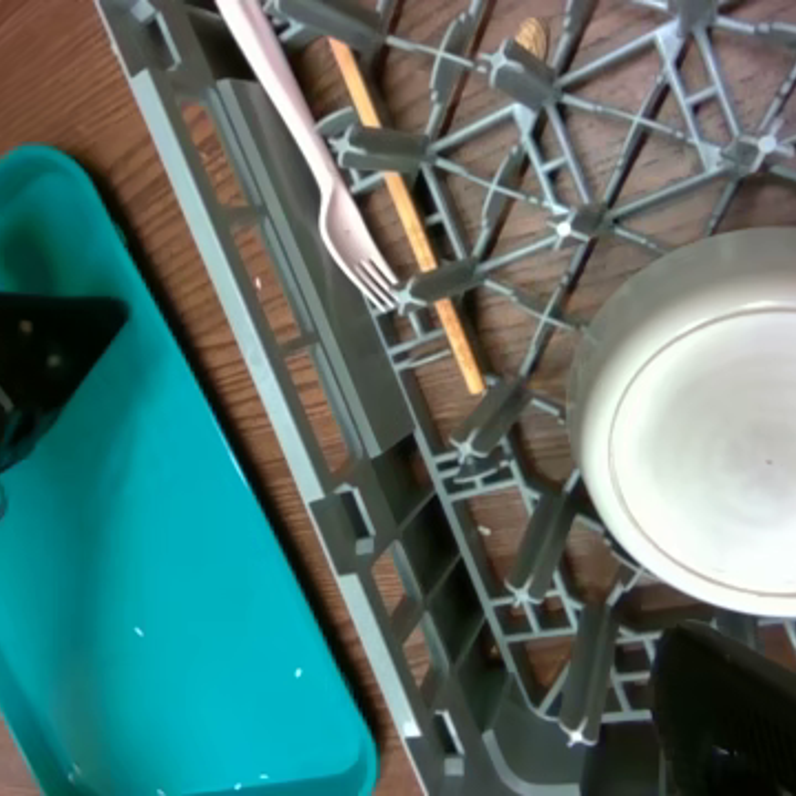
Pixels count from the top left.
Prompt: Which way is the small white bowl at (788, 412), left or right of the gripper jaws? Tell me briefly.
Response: From what I can see, right.

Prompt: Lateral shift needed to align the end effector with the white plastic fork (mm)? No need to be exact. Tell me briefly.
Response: About 11 mm right, I think.

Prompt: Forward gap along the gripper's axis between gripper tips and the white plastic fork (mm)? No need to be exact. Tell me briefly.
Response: 232 mm along the approach axis.

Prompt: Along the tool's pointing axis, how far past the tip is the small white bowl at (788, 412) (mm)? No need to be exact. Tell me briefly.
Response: The small white bowl at (788, 412): 97 mm.

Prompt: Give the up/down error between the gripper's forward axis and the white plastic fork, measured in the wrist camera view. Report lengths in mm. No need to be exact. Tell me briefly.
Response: Offset is 7 mm up.

